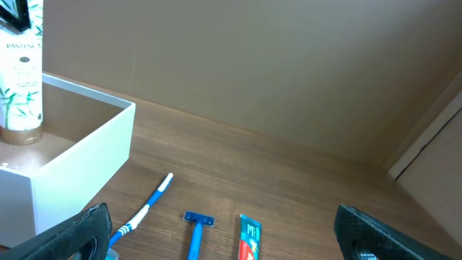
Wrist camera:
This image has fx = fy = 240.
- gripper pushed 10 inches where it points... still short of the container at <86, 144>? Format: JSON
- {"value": false}
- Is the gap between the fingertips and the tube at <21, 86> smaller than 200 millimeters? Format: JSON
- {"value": false}
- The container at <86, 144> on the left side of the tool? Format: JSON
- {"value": true}
